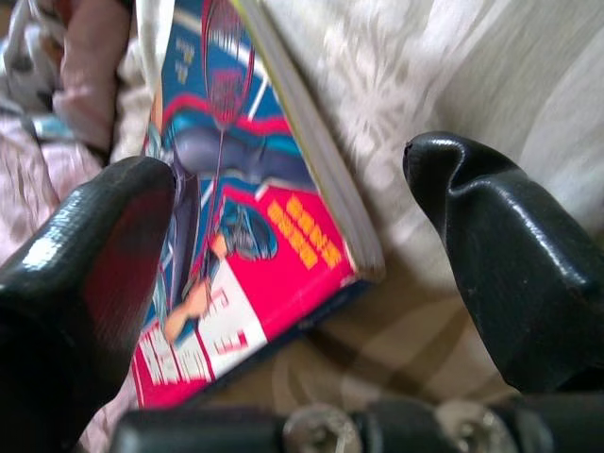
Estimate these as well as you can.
Behind point (496,197), at a greater camera distance, sits point (323,260), by 48 mm.
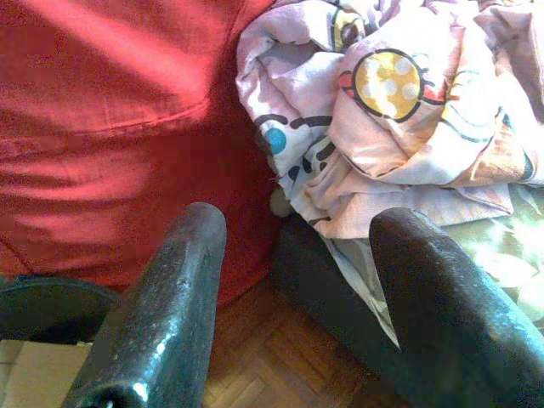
Behind point (449,247), at a greater camera distance, sits point (527,223), by 251 mm.
